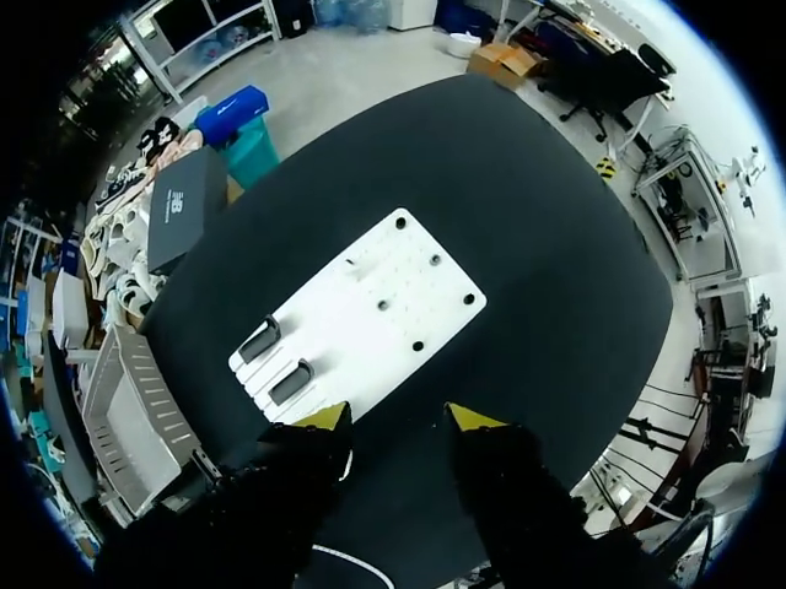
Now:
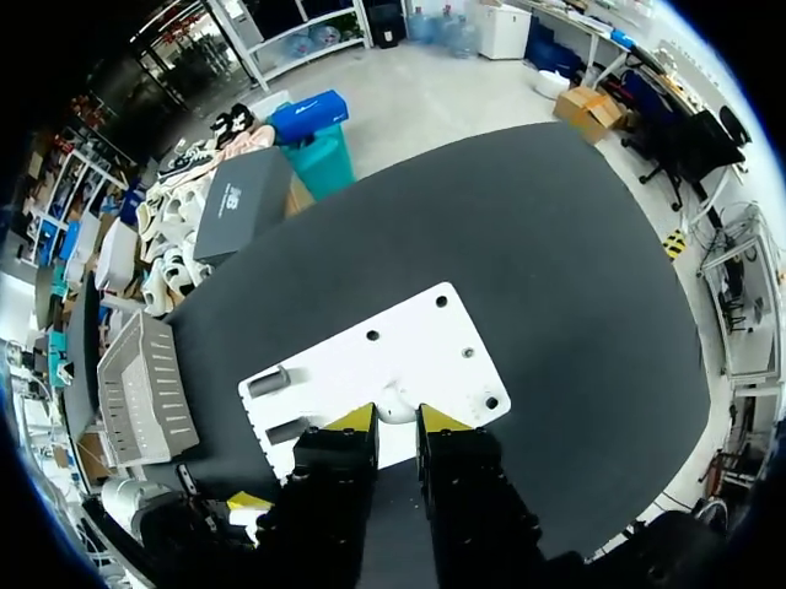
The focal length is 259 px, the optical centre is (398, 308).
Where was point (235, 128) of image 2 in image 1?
[162, 141]
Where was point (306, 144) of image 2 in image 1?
[231, 142]
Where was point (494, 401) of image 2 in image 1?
[470, 297]
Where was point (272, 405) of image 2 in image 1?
[267, 367]
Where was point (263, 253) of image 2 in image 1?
[225, 229]
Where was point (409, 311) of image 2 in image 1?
[374, 237]
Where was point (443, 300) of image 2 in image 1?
[402, 221]
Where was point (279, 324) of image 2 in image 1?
[255, 286]
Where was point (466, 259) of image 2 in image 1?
[413, 188]
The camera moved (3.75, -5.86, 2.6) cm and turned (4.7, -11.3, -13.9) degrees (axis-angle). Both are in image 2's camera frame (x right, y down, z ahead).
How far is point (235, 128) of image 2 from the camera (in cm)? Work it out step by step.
Match in image 1: (162, 141)
Lens distortion: too large to triangulate
Estimated depth ≈ 70.5 cm
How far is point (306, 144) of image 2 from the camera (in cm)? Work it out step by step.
Match in image 1: (231, 142)
Lens distortion: too large to triangulate
Estimated depth ≈ 96.6 cm
